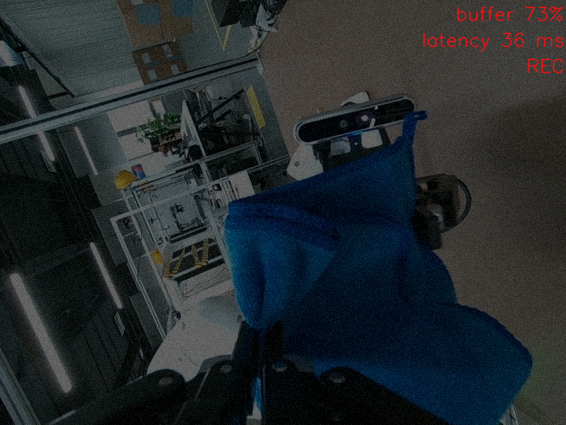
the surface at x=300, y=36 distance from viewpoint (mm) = 927
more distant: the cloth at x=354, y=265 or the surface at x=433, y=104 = surface at x=433, y=104
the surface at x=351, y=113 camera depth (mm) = 336
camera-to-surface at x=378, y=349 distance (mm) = 155
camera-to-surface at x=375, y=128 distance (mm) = 335
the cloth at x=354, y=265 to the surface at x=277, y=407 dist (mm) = 89
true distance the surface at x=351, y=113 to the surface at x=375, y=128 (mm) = 27
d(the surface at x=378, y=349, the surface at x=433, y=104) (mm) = 537
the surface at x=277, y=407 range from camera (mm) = 89
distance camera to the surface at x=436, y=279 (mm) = 207
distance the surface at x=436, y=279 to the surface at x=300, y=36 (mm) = 887
